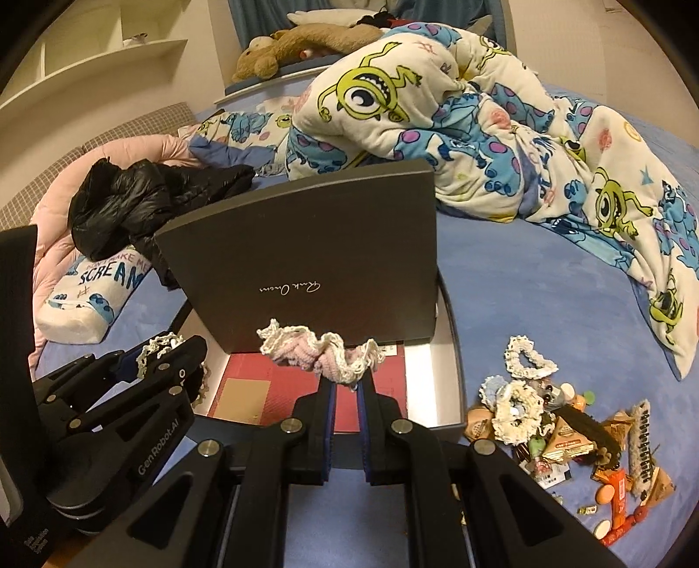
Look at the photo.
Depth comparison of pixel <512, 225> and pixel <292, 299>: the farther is pixel <512, 225>.
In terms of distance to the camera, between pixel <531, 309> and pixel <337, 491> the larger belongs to pixel <531, 309>.
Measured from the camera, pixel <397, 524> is nineteen centimetres away.
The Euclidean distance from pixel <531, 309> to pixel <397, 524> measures thirty-six centimetres.
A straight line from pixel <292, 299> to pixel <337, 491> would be twenty-two centimetres long.
